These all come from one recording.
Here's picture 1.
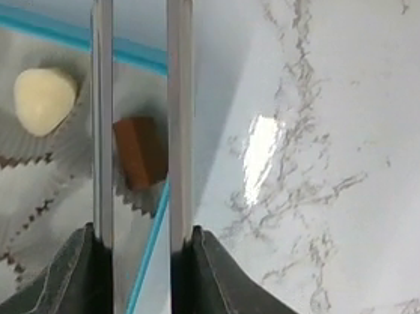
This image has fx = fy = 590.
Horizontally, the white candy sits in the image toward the left.
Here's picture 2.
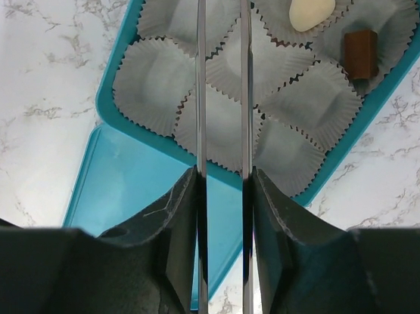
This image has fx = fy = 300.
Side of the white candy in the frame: right.
